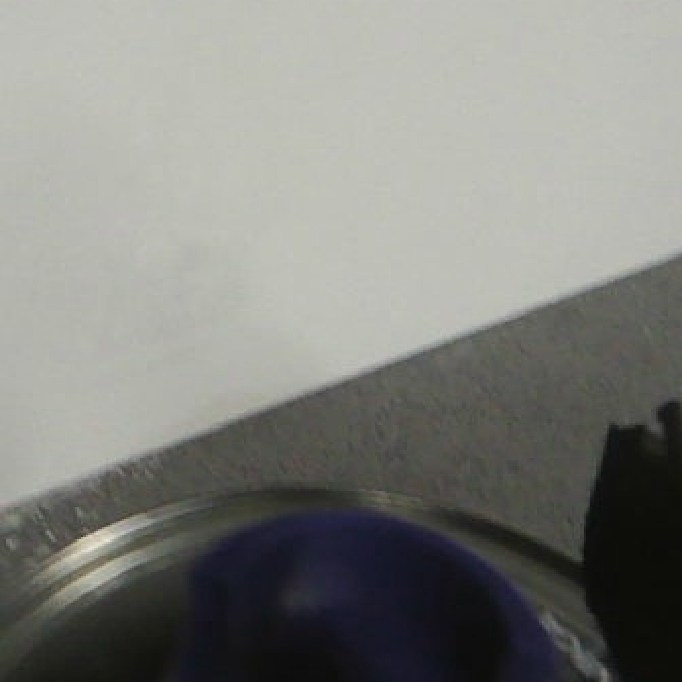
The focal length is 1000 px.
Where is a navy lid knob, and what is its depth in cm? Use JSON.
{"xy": [345, 626], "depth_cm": 16.1}
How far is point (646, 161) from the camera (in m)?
0.600
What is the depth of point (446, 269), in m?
0.535
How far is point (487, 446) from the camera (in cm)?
47.4
